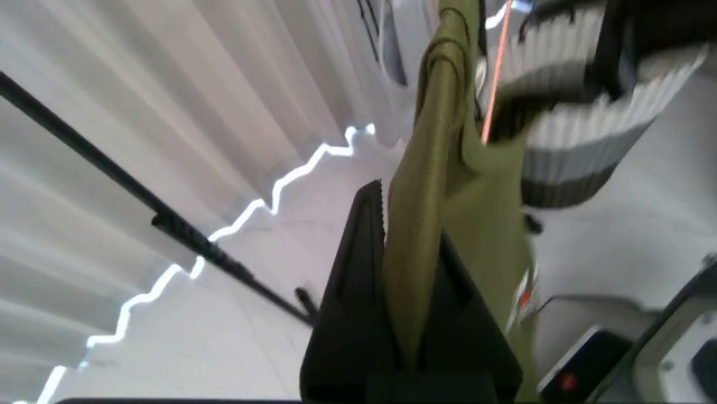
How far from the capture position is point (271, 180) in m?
1.586

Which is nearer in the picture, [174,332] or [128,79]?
[128,79]

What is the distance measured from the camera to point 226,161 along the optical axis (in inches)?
54.41

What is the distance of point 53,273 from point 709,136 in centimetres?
222.5

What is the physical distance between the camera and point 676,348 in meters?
0.332

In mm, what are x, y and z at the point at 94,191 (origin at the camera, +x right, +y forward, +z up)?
(-837, 1158, 43)

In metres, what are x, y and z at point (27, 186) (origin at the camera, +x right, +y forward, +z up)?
(-0.948, 1.041, 0.052)

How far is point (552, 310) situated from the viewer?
80.0 centimetres

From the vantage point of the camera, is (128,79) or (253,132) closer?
(128,79)

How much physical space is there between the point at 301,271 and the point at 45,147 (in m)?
0.861

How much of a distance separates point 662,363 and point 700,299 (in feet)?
0.278

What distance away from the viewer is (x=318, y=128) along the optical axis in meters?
1.580

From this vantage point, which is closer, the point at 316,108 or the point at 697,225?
the point at 697,225

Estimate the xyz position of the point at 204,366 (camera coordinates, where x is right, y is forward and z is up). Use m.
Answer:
(-0.522, 1.250, -0.558)

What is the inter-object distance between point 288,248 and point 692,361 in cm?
125.0

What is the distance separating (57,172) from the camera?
1.068 metres

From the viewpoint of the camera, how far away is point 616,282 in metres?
1.004

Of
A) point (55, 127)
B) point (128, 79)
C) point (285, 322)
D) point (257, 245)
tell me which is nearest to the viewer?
point (55, 127)

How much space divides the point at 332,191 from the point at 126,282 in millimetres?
890

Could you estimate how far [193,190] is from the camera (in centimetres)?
138.1

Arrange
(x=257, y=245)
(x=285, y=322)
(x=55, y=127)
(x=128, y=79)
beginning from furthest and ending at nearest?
(x=257, y=245) → (x=285, y=322) → (x=128, y=79) → (x=55, y=127)

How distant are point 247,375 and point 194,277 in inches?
19.57

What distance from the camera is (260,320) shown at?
128.9cm
